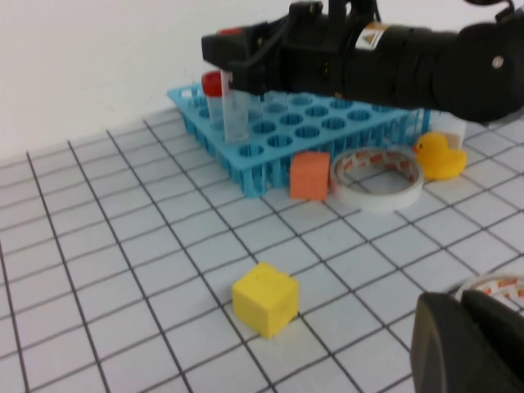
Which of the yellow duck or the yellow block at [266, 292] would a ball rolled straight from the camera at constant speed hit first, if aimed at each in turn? the yellow block
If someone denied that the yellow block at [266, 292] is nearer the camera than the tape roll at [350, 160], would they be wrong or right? wrong
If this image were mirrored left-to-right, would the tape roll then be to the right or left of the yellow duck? right
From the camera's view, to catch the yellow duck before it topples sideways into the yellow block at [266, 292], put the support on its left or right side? left
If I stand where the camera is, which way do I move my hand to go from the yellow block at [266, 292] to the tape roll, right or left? right
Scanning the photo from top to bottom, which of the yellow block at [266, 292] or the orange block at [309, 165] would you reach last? the yellow block
